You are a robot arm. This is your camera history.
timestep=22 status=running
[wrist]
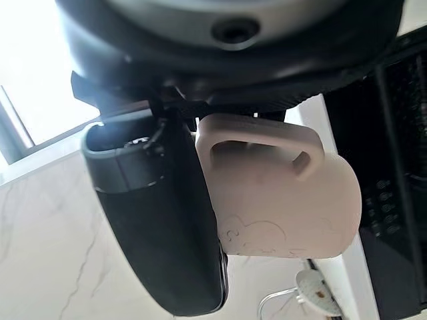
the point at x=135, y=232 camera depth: 5.6 cm
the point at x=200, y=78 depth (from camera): 4.8 cm
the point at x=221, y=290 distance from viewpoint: 7.5 cm
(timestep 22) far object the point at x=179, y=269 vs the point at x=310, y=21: The point at x=179, y=269
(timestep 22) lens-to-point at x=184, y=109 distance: 6.2 cm
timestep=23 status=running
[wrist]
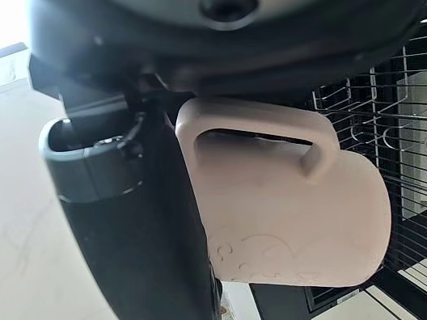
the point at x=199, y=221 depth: 7.0 cm
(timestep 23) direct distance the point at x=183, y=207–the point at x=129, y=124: 2.4 cm
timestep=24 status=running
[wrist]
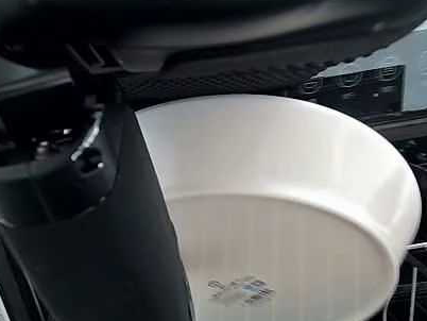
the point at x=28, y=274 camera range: 5.6 cm
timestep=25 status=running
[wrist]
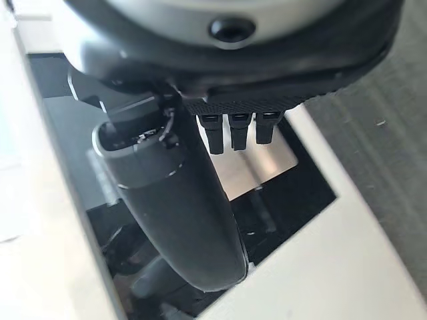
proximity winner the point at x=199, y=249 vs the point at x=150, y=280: The point at x=199, y=249
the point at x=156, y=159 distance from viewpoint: 6.2 cm
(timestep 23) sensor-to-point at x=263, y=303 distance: 45.7 cm
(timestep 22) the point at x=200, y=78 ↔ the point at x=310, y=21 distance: 2.5 cm
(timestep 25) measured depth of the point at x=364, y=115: 58.0 cm
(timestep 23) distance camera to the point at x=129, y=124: 5.2 cm
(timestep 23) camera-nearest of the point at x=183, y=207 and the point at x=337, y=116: The point at x=183, y=207
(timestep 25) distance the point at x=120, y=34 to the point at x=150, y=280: 35.1 cm
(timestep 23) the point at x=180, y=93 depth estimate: 6.7 cm
